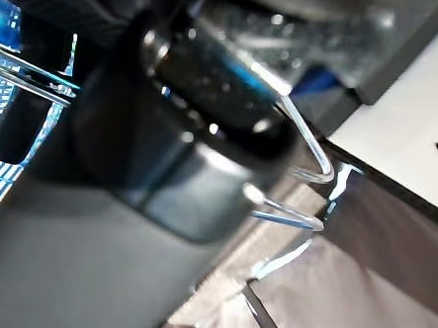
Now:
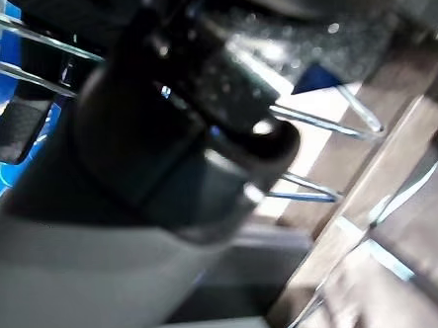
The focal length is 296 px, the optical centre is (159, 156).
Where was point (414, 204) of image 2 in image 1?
[285, 271]
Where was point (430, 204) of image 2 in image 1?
[298, 273]
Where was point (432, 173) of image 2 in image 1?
[306, 248]
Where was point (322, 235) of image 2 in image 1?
[204, 283]
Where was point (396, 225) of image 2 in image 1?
[267, 287]
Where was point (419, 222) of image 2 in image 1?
[286, 287]
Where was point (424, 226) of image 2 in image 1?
[289, 292]
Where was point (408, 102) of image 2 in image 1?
[297, 185]
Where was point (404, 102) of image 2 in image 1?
[294, 184]
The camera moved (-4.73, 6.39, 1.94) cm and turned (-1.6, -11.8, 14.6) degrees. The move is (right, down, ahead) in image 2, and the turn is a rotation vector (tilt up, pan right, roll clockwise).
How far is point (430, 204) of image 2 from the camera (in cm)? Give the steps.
In image 1: (298, 273)
Lens distortion: small
Corrected for the turn = (298, 273) rotated by (1.6, 11.8, -14.6) degrees = (408, 227)
Shift in y = 227 − 204 = 23 px
Pixels from centre = 227 − 156 = 71 px
Depth = (focal length × move down − pixels from centre × move ahead) ÷ shift = (296 × 6.39 − 71 × 1.94) ÷ 23 = (1891.44 − 137.74) ÷ 23 = 1753.7 ÷ 23 = 76.2 cm
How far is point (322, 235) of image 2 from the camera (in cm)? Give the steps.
In image 1: (204, 283)
Lens distortion: small
Corrected for the turn = (204, 283) rotated by (1.6, 11.8, -14.6) degrees = (300, 257)
Shift in x = 300 − 322 = -22 px
Pixels from centre = 300 − 159 = 141 px
Depth = (focal length × move right − pixels from centre × move ahead) ÷ shift = (296 × (-4.73) − 141 × 1.94) ÷ (-22) = (-1400.08 − 273.54) ÷ (-22) = -1673.62 ÷ (-22) = 76.1 cm
